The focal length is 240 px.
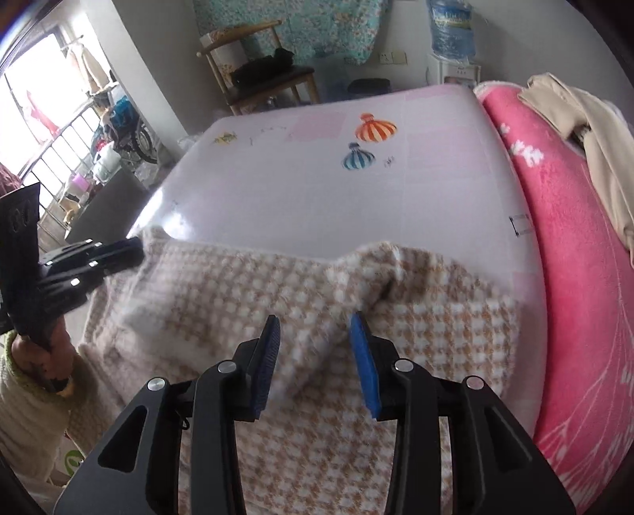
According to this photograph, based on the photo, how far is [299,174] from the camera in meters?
0.302

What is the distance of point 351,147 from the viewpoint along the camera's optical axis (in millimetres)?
303

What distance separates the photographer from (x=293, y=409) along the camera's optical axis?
13.3cm

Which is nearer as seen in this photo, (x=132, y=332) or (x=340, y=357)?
(x=340, y=357)

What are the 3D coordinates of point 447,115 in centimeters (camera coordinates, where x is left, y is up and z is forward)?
(-18.7, 20.7, 25.9)

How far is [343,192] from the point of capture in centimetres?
26.1

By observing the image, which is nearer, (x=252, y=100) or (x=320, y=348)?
(x=320, y=348)

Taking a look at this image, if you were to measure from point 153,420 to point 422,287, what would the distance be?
0.159 m

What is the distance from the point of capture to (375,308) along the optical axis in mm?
153

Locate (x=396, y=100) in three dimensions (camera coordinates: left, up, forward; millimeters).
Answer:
(-140, 277, 332)

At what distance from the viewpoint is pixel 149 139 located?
1.402 meters

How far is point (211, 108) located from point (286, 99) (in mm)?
510

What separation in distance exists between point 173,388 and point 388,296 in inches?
5.22

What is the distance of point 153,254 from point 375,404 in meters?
0.263

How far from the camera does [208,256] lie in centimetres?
20.3

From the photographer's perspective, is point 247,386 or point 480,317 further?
point 480,317

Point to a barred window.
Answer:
(44,131)

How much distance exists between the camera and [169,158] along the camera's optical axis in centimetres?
139.4
